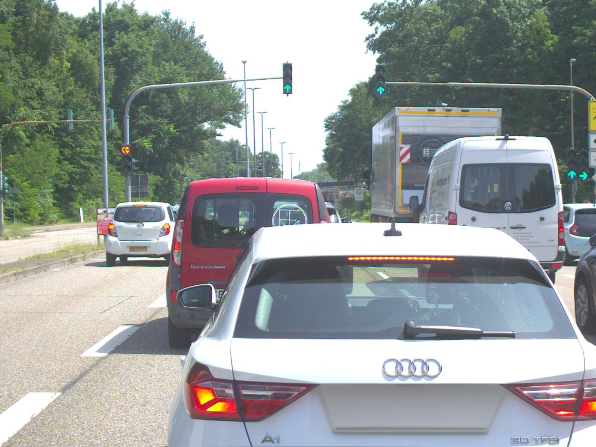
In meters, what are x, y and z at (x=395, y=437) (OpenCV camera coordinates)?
(0.32, 0.69, 4.16)

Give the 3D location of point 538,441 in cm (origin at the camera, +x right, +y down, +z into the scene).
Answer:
(81, 73, 430)

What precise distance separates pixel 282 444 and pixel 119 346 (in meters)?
9.35

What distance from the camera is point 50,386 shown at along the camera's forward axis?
34.3 ft

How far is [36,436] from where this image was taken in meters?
8.39

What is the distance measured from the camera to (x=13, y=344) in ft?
44.6

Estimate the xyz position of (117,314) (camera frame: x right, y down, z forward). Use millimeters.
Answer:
(-2454, 1221, 17364)

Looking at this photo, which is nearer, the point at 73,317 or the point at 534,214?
the point at 73,317

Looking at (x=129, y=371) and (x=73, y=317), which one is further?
(x=73, y=317)

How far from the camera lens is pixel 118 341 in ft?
45.4

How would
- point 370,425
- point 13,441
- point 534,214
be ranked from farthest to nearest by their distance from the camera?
point 534,214 > point 13,441 > point 370,425

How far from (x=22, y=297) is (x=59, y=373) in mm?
9139

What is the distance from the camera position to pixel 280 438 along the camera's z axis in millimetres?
4285

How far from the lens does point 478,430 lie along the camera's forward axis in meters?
4.29

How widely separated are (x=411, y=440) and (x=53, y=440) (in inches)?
178

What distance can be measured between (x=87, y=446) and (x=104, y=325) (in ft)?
25.8

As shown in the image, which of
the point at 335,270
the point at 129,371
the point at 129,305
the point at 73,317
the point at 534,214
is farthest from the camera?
the point at 534,214

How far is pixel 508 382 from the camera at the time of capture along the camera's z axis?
14.1ft

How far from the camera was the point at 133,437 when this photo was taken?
835 centimetres

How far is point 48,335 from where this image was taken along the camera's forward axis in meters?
14.6

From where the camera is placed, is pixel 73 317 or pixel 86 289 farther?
pixel 86 289

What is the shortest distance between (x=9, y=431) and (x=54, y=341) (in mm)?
5477

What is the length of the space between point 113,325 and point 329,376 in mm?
11676
